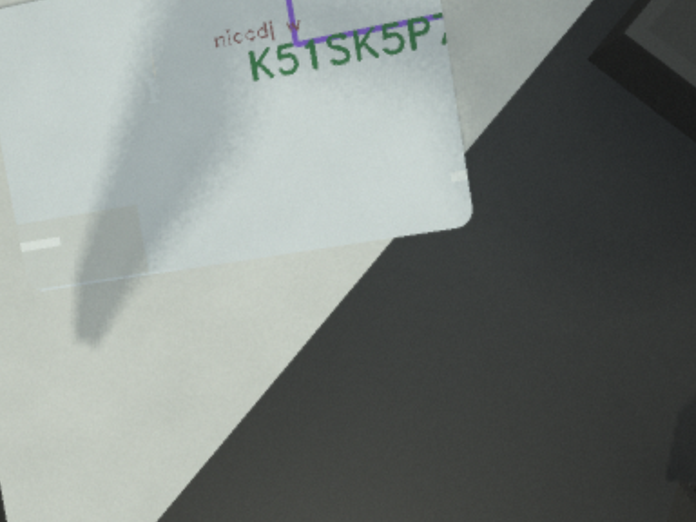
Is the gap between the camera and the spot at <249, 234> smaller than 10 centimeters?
nope
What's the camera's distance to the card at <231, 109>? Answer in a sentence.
As far as I can tell, the card at <231, 109> is 13.8 centimeters from the camera.
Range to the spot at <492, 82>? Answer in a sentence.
The distance from the camera to the spot at <492, 82> is 13.3 centimeters.
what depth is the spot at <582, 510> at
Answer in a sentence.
The distance between the lens and the spot at <582, 510> is 14.2 centimeters.
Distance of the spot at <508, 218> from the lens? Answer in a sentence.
The spot at <508, 218> has a depth from the camera of 13.6 centimeters.
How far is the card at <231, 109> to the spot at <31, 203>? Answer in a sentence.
From the card at <231, 109> to the spot at <31, 203> it is 4.3 centimeters.
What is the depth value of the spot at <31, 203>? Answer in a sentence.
The spot at <31, 203> sits 14.5 centimeters from the camera.
